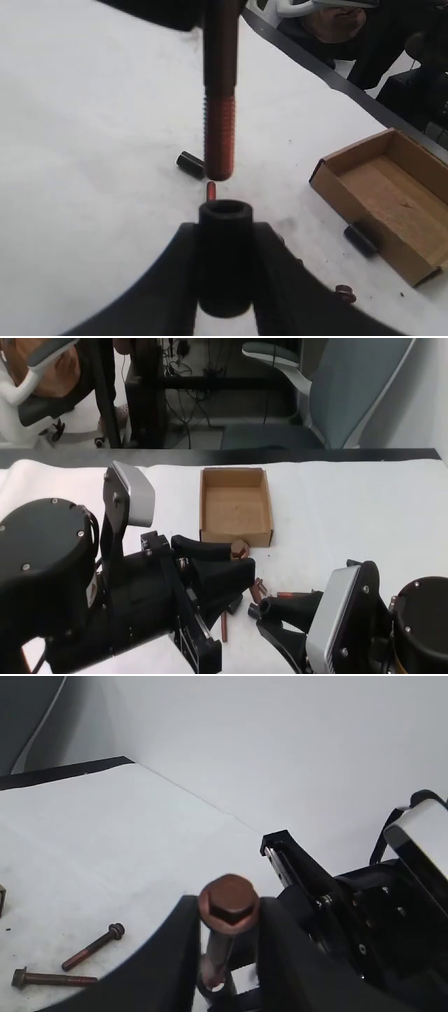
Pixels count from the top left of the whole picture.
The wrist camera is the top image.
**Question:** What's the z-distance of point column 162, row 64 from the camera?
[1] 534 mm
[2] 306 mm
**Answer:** 1

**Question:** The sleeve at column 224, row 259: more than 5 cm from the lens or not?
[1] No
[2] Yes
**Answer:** 2

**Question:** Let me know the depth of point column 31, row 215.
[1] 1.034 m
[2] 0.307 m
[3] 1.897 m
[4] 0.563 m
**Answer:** 2

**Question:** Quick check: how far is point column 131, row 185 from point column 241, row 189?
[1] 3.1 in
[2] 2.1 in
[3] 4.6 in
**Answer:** 3

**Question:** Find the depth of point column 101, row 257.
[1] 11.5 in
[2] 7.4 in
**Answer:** 1

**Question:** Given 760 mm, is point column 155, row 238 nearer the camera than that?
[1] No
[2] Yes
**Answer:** 2

